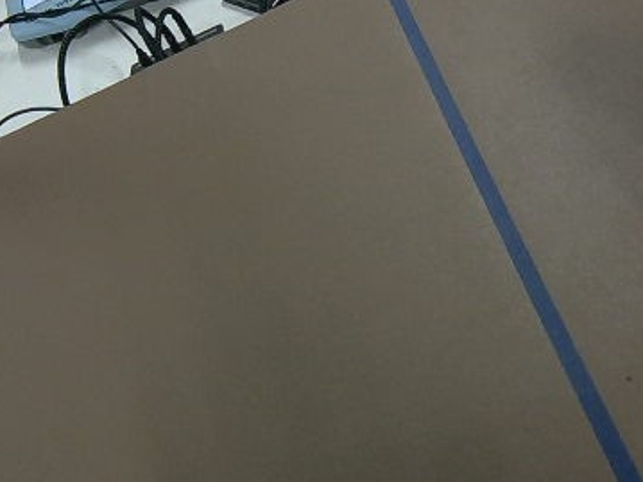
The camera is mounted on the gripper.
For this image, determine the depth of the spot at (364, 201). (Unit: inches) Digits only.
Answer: 19.5
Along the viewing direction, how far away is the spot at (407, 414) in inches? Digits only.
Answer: 16.9
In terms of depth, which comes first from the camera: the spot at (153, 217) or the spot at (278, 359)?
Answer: spot at (278, 359)
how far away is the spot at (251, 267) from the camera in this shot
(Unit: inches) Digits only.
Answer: 19.7
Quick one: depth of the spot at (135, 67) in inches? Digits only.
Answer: 29.0
